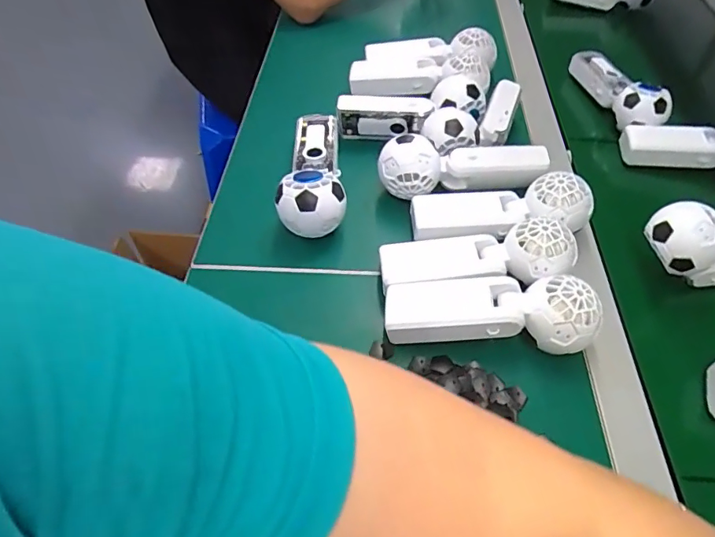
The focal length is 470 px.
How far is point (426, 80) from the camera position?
0.57m

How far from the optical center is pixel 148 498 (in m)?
0.11

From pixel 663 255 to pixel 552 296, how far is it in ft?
0.41

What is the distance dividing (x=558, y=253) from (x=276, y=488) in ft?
1.08

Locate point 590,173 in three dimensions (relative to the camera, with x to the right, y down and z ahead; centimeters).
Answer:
(30.6, -12.5, 58.9)

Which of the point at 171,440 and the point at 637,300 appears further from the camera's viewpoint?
the point at 637,300

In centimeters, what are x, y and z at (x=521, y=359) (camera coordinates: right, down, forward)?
(13.5, 7.4, 37.2)

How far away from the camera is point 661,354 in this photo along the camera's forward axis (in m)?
0.45

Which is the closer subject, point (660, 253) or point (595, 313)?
point (595, 313)

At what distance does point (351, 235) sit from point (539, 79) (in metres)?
0.43

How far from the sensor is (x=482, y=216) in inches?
17.25

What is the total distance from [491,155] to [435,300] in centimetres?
18.0

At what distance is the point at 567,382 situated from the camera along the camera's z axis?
0.36 metres

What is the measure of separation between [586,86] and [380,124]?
29.1 cm

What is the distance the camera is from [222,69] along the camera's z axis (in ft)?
3.46

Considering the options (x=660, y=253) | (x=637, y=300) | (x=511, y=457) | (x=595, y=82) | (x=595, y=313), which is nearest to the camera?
(x=511, y=457)

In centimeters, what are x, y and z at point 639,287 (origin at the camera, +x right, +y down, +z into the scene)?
(29.9, 2.0, 47.0)

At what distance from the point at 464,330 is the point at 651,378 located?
238 millimetres

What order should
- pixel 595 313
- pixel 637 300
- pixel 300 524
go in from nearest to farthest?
pixel 300 524 → pixel 595 313 → pixel 637 300

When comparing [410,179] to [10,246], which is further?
[410,179]

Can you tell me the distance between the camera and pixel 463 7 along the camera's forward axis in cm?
85.2

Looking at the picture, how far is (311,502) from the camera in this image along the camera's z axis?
132 millimetres

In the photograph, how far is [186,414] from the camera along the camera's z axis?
11.5cm
